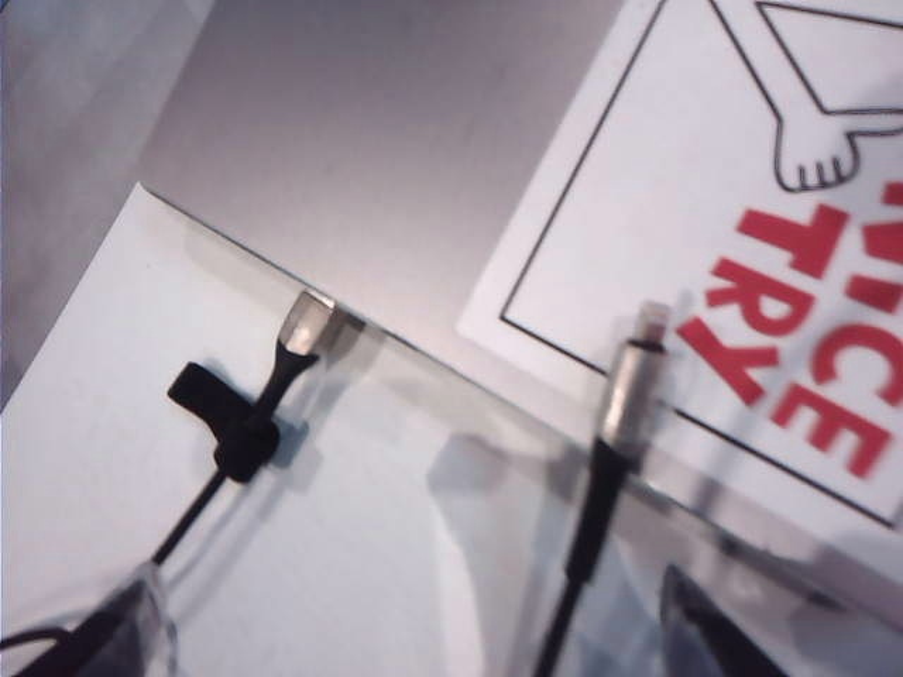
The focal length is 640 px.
Question: Is it false that the small black clip at (226,416) is closer to the camera than the red-and-white sticker at (769,212)?
Answer: yes

Question: Does a tool sliding straight from the red-and-white sticker at (769,212) to the small black clip at (226,416) move toward the image's left edge?
Answer: yes

Question: To swap the small black clip at (226,416) and the red-and-white sticker at (769,212), which way should someone at the camera slide the small black clip at (226,416), right or left?
Answer: right

Question: In a re-render with exponential distance fog, which would show stronger contrast, the red-and-white sticker at (769,212) or the small black clip at (226,416)?
Answer: the red-and-white sticker

